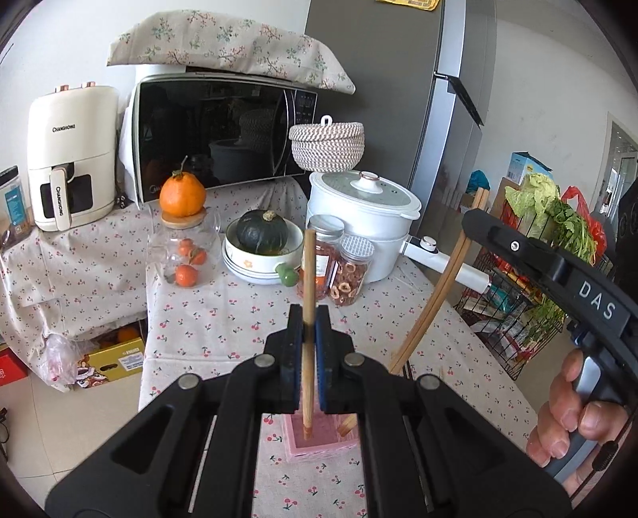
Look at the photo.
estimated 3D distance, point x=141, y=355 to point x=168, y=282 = 27.5 centimeters
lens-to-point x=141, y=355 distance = 47.7 centimeters
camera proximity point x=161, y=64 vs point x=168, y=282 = point x=161, y=64
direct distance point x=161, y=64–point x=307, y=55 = 34.1 centimeters
